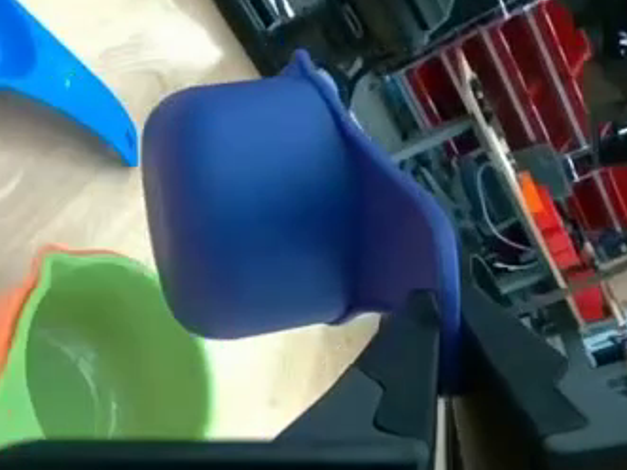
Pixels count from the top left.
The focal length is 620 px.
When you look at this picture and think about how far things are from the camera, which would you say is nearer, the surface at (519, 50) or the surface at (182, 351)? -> The surface at (182, 351).
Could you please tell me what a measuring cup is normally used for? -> Measuring out ingredients
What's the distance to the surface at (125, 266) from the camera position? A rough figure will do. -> 0.21 m.
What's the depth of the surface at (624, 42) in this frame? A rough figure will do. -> 0.24 m.
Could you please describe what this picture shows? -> A gripper holds a blue plastic cup with a handle above a light wooden surface with other colourful plastic items, and a cluttered area with red bins is in the background.
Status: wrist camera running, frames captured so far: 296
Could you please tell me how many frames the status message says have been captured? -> The status message says 296 frames have been captured.
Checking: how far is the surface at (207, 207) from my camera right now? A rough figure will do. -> 0.13 m.
